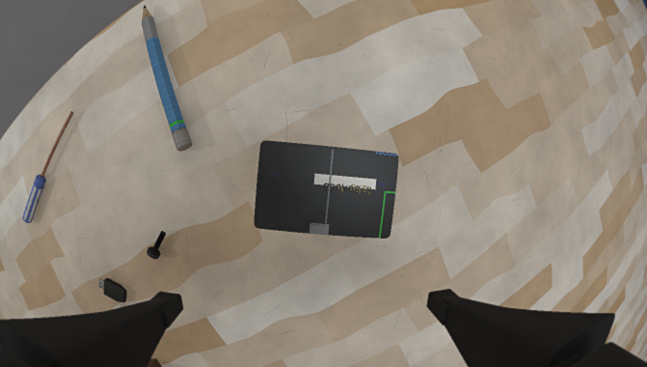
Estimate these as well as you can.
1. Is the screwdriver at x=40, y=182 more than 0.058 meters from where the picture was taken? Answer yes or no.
Yes.
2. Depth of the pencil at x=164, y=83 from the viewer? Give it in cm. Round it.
15 centimeters.
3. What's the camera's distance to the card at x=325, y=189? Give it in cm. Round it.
17 centimeters.
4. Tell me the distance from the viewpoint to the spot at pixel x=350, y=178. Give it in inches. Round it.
7 inches.
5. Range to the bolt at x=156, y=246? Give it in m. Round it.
0.16 meters.
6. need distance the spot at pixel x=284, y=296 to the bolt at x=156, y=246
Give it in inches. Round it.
4 inches.
